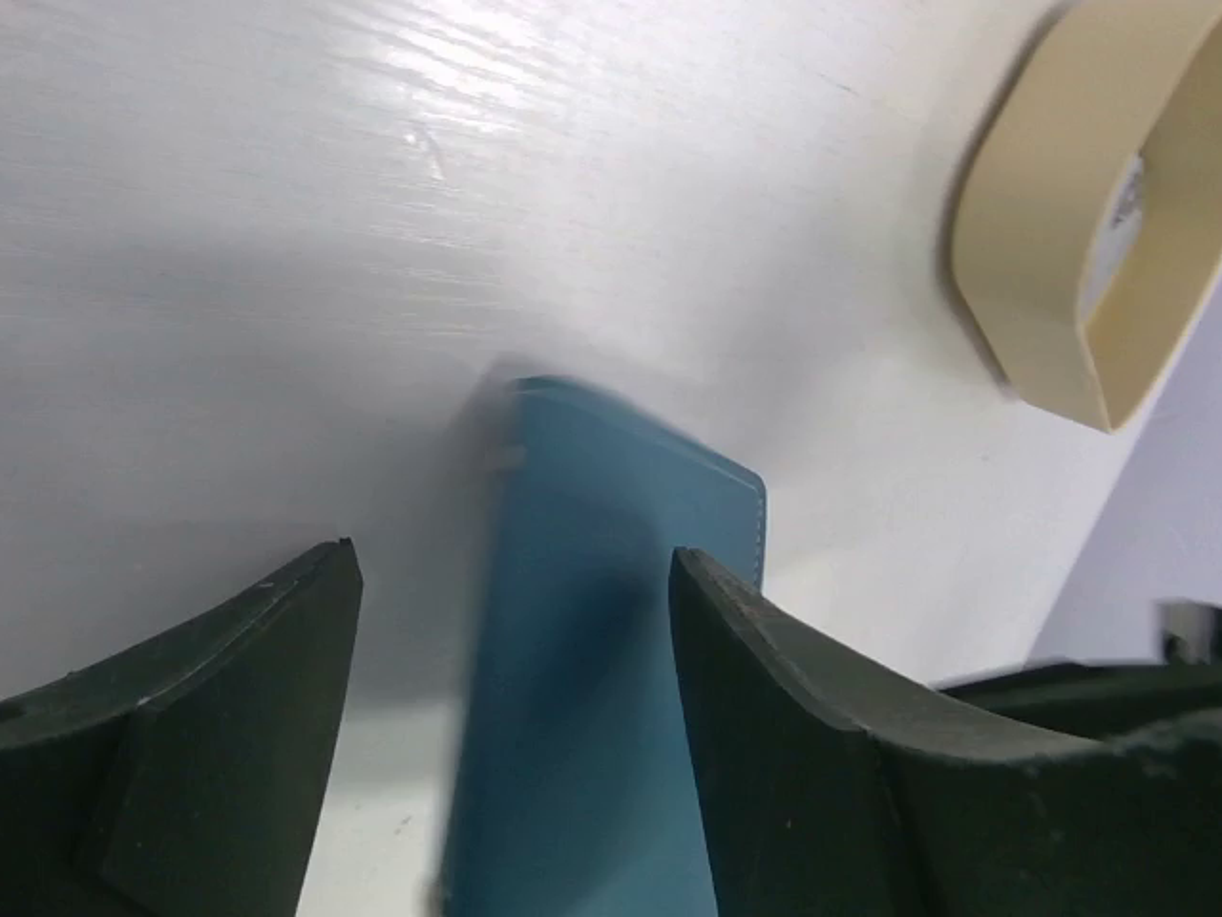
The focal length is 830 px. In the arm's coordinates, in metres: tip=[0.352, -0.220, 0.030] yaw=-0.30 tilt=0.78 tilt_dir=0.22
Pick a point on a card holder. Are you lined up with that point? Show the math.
Card holder: at (589, 650)
Where the gripper would land if lowered vertically: (515, 560)
Gap right in the picture ≈ 0.008 m
Gap up in the picture ≈ -0.018 m
Picture right, in the arm's axes = (cos(yaw), sin(yaw)) = (cos(-0.30), sin(-0.30)) = (0.955, -0.296)
Picture up, in the arm's axes = (-sin(yaw), cos(yaw)) = (0.296, 0.955)
Move = gap right * picture right + gap up * picture up = 0.008 * (0.955, -0.296) + (-0.018) * (0.296, 0.955) = (0.002, -0.020) m
Target = tip + move = (0.352, -0.220) + (0.002, -0.020) = (0.354, -0.240) m
Distance to move = sqrt(0.002^2 + (-0.020)^2) = 0.02010 m
Lined up (within 0.02 m)? 0.02010 >= 0.02, so no
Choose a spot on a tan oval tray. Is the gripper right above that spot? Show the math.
Tan oval tray: at (1100, 211)
Where the gripper would land if lowered vertically: (515, 560)
Gap right in the picture ≈ 0.187 m
Gap up in the picture ≈ 0.037 m
Picture right, in the arm's axes = (cos(yaw), sin(yaw)) = (cos(-0.30), sin(-0.30)) = (0.955, -0.296)
Picture up, in the arm's axes = (-sin(yaw), cos(yaw)) = (0.296, 0.955)
Move = gap right * picture right + gap up * picture up = 0.187 * (0.955, -0.296) + 0.037 * (0.296, 0.955) = (0.190, -0.020) m
Target = tip + move = (0.352, -0.220) + (0.190, -0.020) = (0.542, -0.240) m
Distance to move = sqrt(0.190^2 + (-0.020)^2) = 0.191 m
Lined up (within 0.02 m)? 0.191 >= 0.02, so no
